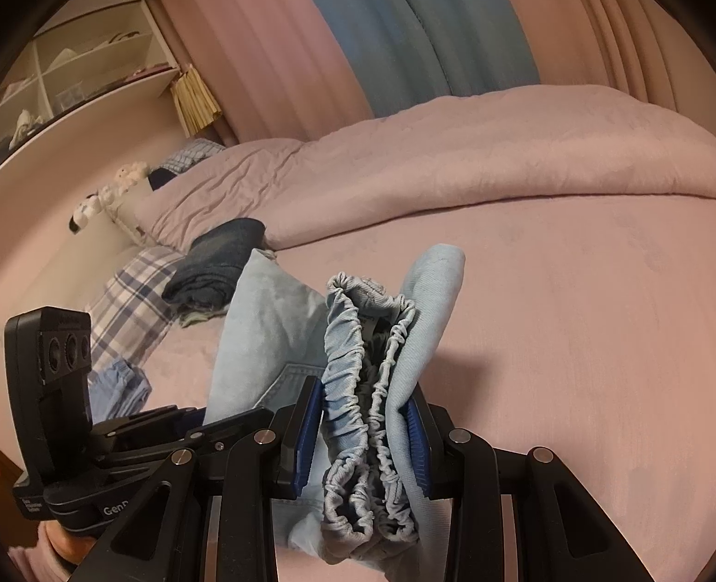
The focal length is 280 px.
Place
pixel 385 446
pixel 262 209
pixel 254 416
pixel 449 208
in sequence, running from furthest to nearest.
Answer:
pixel 262 209
pixel 449 208
pixel 254 416
pixel 385 446

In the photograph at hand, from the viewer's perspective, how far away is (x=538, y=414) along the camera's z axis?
0.533 feet

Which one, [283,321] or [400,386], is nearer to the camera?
[400,386]

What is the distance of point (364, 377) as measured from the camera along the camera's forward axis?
0.338ft

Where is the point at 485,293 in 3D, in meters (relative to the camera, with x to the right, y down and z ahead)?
(0.133, 0.001, 0.278)

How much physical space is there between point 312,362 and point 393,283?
20.6 centimetres

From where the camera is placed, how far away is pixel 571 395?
158mm

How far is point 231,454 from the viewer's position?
2.46 inches

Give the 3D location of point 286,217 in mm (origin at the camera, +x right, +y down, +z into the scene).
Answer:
(-150, -156, 577)

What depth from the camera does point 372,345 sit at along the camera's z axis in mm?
112

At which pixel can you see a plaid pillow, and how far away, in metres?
[132,297], 0.558 metres

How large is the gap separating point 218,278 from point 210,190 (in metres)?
0.541

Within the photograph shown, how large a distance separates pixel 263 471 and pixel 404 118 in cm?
98.8

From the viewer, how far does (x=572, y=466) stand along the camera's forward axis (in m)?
0.120

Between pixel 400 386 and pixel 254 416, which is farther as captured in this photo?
pixel 254 416

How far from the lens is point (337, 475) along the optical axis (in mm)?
77

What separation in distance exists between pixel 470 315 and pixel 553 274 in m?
0.106

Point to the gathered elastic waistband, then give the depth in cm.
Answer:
[363,363], 10.5 cm

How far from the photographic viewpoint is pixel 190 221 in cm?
77.0
